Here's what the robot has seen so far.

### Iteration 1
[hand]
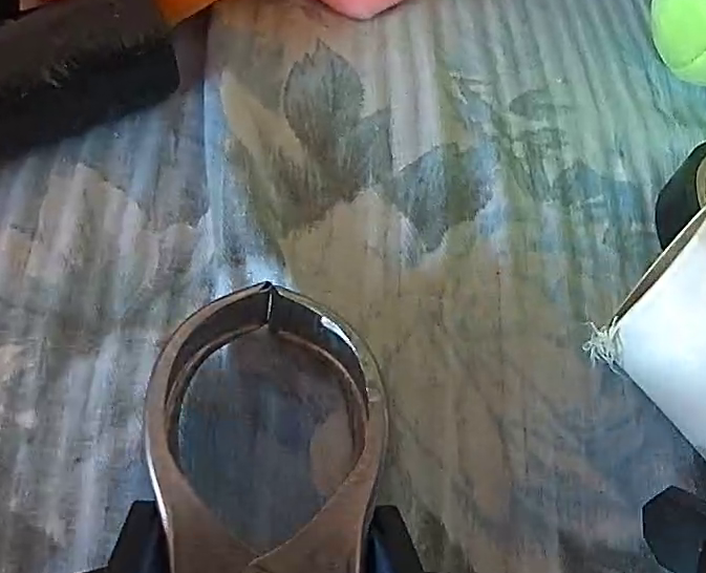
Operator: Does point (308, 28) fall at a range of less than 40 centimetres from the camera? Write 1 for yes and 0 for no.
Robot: 1
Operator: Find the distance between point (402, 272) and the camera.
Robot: Approx. 15.0 centimetres.
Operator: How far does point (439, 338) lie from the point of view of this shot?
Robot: Approx. 14.4 centimetres.
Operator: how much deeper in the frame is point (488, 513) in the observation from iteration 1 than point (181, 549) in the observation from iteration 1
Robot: Approx. 2.7 centimetres.

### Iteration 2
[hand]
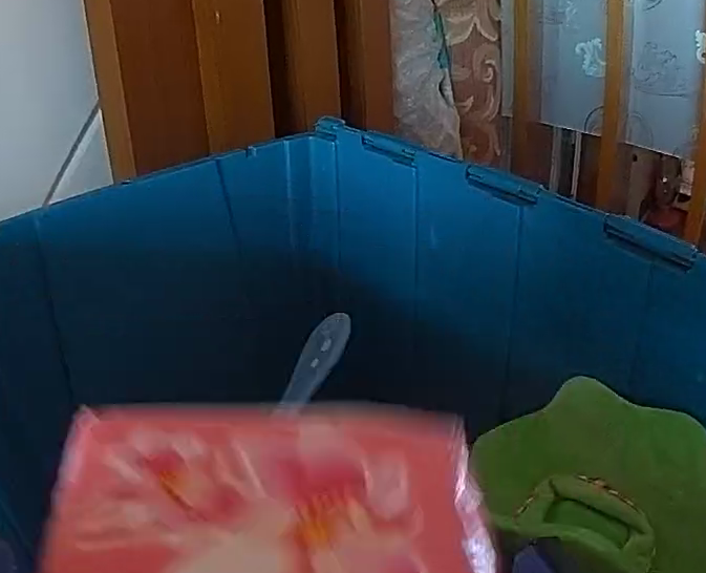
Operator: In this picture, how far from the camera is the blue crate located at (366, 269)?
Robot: Approx. 55.9 centimetres.
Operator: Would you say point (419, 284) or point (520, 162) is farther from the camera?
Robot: Point (520, 162).
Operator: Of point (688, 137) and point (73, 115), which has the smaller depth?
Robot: Point (73, 115).
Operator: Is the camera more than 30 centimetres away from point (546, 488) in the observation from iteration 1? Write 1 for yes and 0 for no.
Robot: 0
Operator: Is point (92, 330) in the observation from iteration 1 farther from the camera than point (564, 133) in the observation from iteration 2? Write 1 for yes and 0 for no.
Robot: 0

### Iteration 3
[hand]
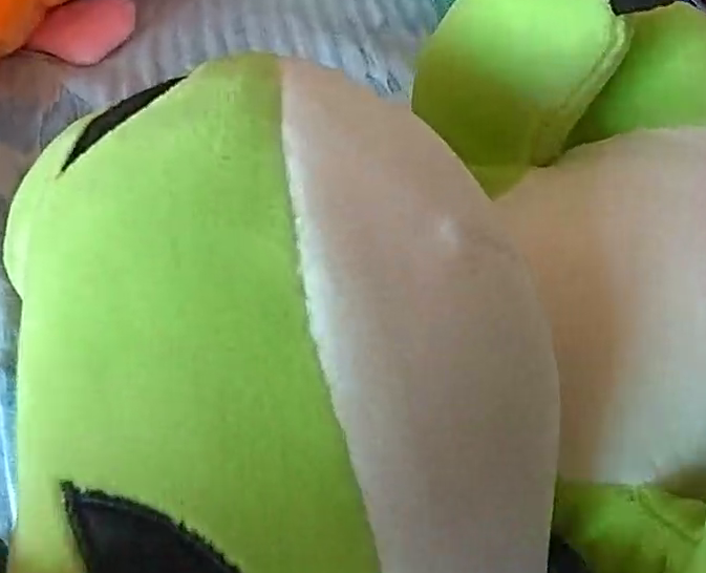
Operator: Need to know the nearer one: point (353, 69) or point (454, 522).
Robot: Point (454, 522).
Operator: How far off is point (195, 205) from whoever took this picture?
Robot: Approx. 8.1 centimetres.
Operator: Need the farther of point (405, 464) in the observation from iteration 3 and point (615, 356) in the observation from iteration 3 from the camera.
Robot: Point (615, 356) in the observation from iteration 3.

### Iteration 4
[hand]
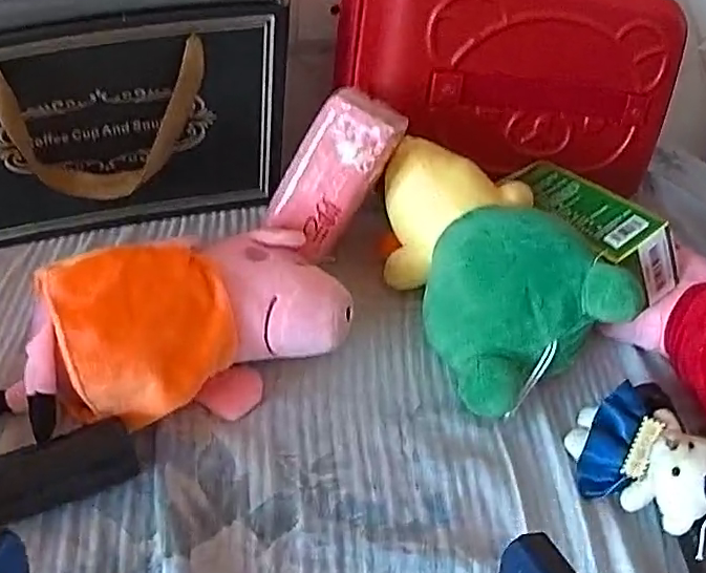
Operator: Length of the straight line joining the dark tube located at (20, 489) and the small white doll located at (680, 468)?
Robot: Approx. 35.2 centimetres.
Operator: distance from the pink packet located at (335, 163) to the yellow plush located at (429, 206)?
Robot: Approx. 6.7 centimetres.
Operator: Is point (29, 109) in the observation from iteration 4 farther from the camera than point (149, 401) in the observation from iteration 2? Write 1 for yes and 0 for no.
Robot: 0
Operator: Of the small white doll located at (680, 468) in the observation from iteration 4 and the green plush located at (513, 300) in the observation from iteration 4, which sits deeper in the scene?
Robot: The green plush.
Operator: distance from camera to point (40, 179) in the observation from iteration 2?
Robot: Approx. 73.3 centimetres.
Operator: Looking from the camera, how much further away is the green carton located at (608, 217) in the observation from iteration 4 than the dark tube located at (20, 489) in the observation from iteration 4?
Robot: Approx. 14.2 centimetres.
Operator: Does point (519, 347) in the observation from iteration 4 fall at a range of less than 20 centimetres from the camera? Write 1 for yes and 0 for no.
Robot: 0
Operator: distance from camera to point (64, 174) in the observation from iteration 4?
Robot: Approx. 42.8 centimetres.
